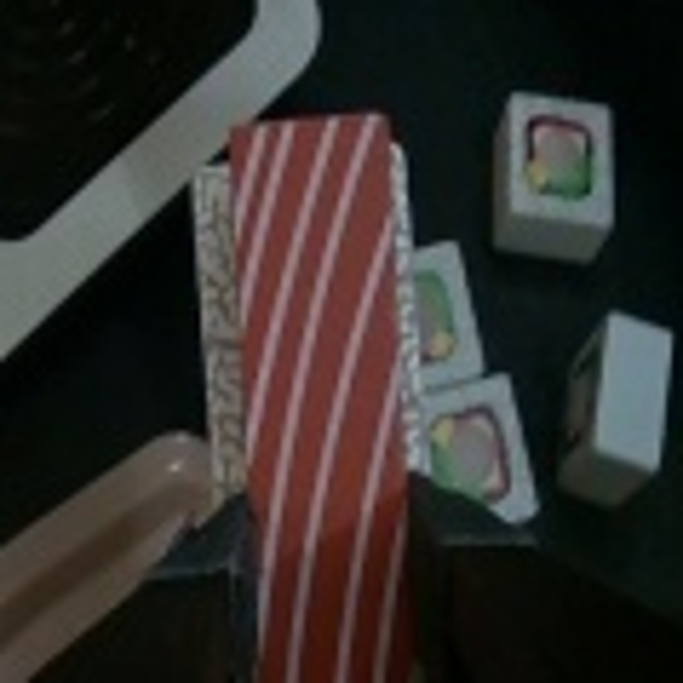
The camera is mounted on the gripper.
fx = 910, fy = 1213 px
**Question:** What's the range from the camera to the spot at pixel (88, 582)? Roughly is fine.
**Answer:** Close to 30cm.

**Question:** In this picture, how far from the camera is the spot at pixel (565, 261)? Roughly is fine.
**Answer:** Estimated at 35cm.

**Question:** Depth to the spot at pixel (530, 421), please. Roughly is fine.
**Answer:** The spot at pixel (530, 421) sits about 33cm away.

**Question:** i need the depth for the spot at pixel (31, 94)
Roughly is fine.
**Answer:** About 31cm from the camera.

